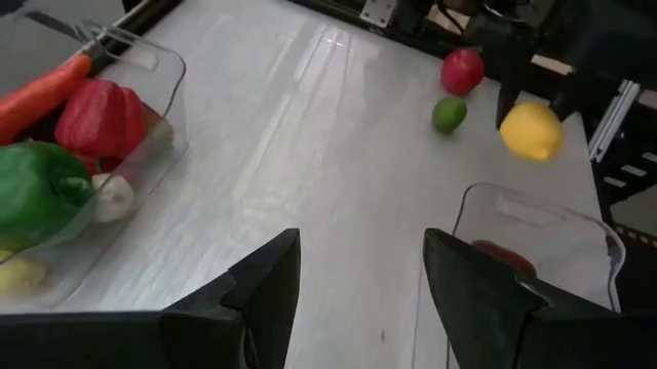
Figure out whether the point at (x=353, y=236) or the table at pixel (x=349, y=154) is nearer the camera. point at (x=353, y=236)
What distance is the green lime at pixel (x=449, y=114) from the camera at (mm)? 477
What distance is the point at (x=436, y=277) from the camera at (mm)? 94
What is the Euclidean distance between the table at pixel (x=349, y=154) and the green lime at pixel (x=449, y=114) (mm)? 161
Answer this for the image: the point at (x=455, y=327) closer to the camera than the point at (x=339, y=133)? Yes
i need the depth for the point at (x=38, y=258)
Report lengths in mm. 275
